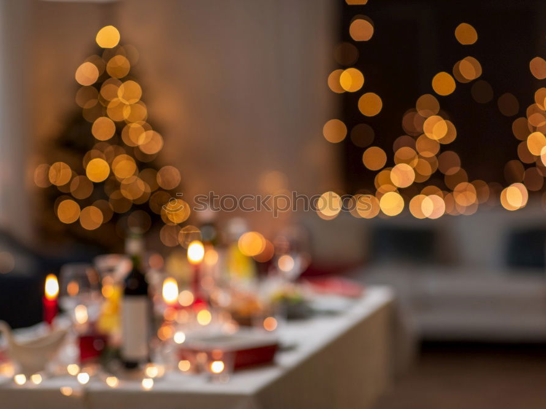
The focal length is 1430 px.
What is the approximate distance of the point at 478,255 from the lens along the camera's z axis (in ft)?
30.4

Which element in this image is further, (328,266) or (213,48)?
(213,48)

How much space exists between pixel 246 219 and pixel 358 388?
285 inches

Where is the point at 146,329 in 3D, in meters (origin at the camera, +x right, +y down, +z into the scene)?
(-0.26, 0.25, 2.89)

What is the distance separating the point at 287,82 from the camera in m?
11.1

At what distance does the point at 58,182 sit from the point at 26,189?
2.05 feet

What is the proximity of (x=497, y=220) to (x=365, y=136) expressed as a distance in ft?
6.69

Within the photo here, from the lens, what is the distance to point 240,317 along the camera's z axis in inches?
150

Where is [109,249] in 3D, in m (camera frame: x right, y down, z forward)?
(-1.14, 0.32, 10.03)

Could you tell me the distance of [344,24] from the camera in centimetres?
1094

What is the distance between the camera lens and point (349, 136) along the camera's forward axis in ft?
36.3

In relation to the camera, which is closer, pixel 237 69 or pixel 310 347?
pixel 310 347

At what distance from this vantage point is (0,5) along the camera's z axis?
885 centimetres

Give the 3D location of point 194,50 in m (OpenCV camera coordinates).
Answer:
(-0.62, -1.23, 11.35)

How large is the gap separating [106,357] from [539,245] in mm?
5933

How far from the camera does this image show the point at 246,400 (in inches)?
100

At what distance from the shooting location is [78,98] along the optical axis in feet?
32.9

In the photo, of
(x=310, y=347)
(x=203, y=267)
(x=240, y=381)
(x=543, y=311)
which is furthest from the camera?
(x=543, y=311)

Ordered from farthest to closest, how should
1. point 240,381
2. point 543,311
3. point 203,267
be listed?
1. point 543,311
2. point 203,267
3. point 240,381

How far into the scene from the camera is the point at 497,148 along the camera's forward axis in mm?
10409

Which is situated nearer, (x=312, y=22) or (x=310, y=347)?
(x=310, y=347)

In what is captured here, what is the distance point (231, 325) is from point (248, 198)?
297 inches

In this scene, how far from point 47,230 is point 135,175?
0.72 metres
